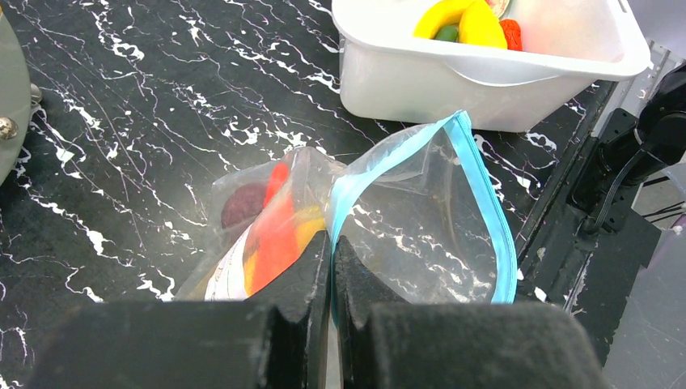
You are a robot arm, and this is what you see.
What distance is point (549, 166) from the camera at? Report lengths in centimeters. 45.2 centimeters
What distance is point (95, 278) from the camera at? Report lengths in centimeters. 32.6 centimeters
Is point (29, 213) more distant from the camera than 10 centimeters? yes
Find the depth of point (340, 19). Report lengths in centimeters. 30.6 centimeters
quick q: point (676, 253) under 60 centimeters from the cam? yes
